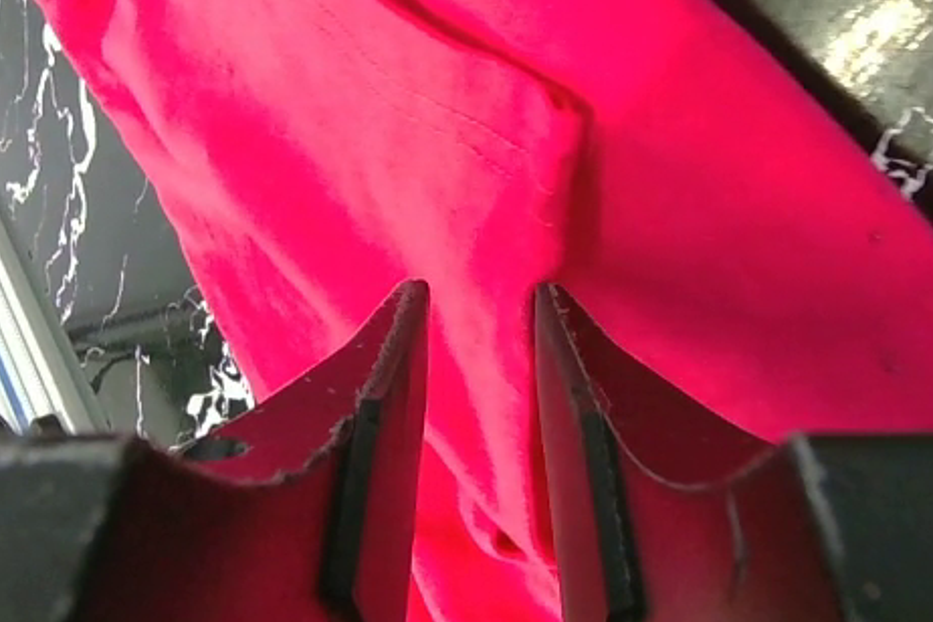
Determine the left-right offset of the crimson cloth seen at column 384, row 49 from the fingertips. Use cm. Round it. 2 left
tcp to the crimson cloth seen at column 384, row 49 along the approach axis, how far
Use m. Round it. 0.05
